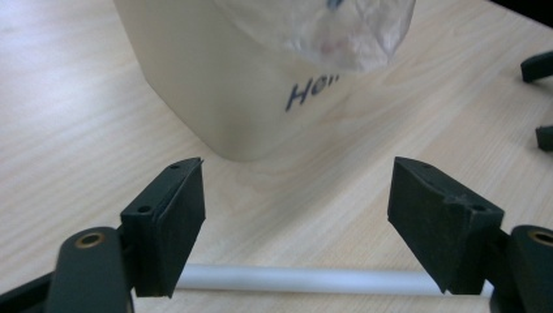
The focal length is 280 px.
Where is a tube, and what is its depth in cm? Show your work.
Location: (294, 278)
Edges: (309, 269), (309, 292)
Apparent size = 292 - 269 = 23 px
True size: about 1.2 cm
Distance = focal length * true size / apparent size = 280 * 1.2 / 23 = 14.6 cm
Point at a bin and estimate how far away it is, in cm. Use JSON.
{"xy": [215, 84], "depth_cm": 14.4}
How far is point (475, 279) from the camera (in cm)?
7.0
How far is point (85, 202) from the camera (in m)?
0.17
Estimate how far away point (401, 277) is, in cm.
15.9
